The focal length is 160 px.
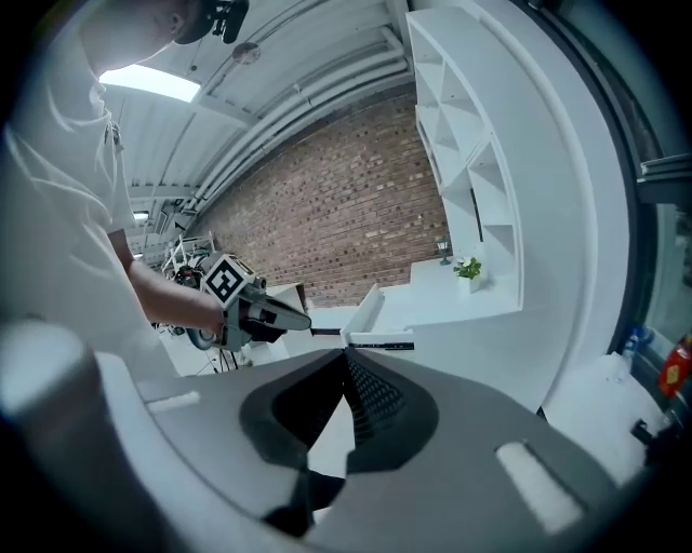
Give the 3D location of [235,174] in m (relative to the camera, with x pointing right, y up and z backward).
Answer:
(-1.580, 1.350, -1.853)

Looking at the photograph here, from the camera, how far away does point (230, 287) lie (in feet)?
0.74

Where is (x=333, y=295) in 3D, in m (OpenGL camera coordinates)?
(-0.157, -0.297, -1.877)

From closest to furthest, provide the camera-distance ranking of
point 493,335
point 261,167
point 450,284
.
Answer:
point 493,335 < point 450,284 < point 261,167

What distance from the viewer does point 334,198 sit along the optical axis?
5.240 feet

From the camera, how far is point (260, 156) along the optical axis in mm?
1747

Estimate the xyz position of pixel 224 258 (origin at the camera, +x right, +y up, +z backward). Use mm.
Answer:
(-200, 18, -230)

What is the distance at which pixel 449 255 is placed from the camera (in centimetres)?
132.7

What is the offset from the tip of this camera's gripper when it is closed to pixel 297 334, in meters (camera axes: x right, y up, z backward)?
(-0.567, -0.701, -1.688)

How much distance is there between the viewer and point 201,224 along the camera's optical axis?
2707 millimetres

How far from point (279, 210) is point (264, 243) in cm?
53.4

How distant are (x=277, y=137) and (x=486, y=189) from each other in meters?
2.08

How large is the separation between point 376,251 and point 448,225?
69.6cm

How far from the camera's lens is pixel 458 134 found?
48.5cm

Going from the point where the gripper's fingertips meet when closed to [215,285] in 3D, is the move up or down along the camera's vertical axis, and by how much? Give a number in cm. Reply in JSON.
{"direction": "up", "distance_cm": 2.8}

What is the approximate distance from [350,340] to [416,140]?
65.62 inches

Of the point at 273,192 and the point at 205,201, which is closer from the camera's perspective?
the point at 273,192

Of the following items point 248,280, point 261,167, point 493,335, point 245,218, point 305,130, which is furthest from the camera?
point 245,218

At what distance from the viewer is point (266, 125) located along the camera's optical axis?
126.2 centimetres

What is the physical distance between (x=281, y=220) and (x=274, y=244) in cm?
34.1

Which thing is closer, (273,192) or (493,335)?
(493,335)

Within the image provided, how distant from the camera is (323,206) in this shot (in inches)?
65.47

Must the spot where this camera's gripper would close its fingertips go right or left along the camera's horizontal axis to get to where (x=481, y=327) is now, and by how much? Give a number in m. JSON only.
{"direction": "right", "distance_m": 0.404}

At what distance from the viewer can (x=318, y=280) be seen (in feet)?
6.25

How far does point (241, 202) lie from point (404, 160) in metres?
2.26

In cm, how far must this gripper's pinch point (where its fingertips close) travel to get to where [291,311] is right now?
19.1

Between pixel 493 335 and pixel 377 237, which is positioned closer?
pixel 493 335
